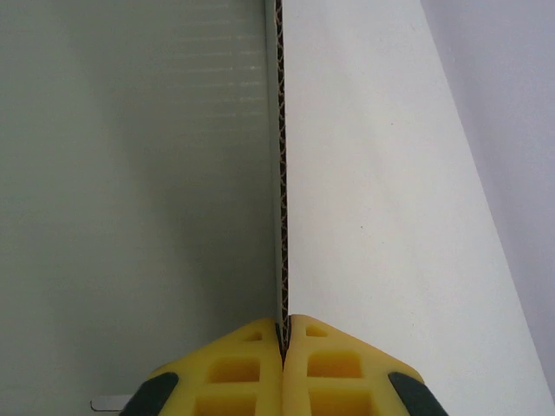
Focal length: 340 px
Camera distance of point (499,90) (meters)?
Around 0.392m.
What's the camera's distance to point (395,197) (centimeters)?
29.3cm from the camera.
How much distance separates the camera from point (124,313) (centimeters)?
Approximately 14.8cm.
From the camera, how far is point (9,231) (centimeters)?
Point (9,231) sits about 12.7cm away.
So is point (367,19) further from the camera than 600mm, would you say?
No.
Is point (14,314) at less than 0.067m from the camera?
No.
